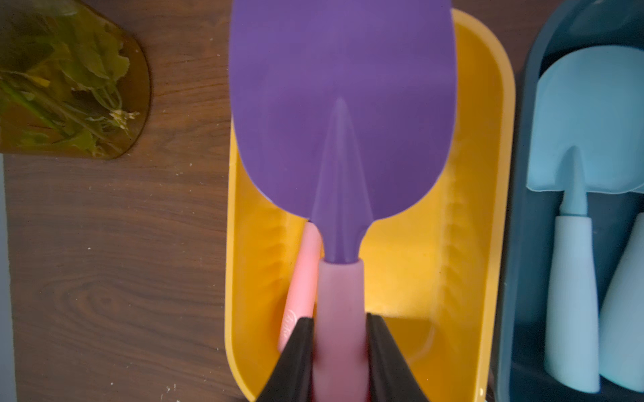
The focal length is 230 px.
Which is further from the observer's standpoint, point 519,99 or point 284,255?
point 284,255

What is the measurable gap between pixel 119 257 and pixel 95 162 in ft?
0.389

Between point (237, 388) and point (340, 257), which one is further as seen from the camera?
point (237, 388)

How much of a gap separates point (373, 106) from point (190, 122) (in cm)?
25.2

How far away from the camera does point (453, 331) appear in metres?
0.162

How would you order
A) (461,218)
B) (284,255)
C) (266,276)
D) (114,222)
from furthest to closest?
(114,222), (284,255), (266,276), (461,218)

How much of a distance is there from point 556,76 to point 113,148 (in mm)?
410

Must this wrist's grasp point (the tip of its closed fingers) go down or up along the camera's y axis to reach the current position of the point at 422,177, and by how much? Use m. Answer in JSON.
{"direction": "up", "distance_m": 0.059}

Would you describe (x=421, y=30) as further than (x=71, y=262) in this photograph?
No

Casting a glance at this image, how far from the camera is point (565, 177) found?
162mm

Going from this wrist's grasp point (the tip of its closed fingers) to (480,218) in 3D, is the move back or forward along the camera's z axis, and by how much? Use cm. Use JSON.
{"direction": "forward", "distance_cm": 4.5}

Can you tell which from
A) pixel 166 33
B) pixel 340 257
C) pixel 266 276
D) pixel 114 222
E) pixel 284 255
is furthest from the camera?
pixel 114 222

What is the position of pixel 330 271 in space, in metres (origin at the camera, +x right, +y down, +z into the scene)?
(0.000, 0.021, 0.073)

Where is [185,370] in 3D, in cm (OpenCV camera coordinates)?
(-16.1, 17.5, 25.1)

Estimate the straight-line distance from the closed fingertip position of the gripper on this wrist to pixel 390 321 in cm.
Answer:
12.3

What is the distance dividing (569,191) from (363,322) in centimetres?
18.7

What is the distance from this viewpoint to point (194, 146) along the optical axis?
25.3cm

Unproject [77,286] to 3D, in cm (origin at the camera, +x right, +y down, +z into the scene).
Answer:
(-32.8, 10.3, 29.3)

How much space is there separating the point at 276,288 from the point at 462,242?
15.8 cm

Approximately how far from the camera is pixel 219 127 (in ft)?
0.808

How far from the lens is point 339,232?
0.075m

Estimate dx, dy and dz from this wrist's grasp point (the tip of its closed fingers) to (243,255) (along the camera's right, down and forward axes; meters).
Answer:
(-0.070, -0.013, 0.076)

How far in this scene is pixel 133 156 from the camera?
0.892 ft

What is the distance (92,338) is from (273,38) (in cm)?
40.8

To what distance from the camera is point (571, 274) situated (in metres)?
0.157

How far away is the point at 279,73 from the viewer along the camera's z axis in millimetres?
81

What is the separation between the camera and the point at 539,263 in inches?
6.63
